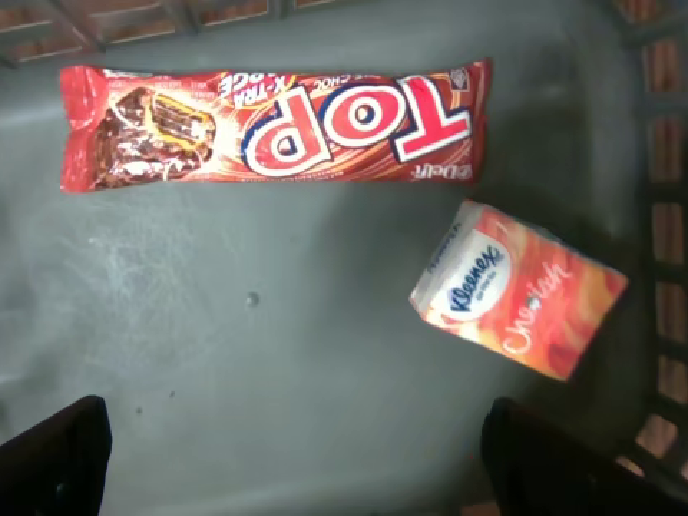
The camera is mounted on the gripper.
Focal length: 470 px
Operator: Depth of the red snack wrapper from the viewer? Tell me briefly.
Robot: 7.3 in from the camera.
Operator: Depth of the small orange box from the viewer? Tell me briefly.
Robot: 7.5 in from the camera.
Operator: What is the true length of the small orange box, not its size in pixels? Tell me briefly.
Robot: It comes to about 2.8 in.
Operator: Determine the physical width of the small orange box. Tell me briefly.
Robot: My estimate is 2.0 in.
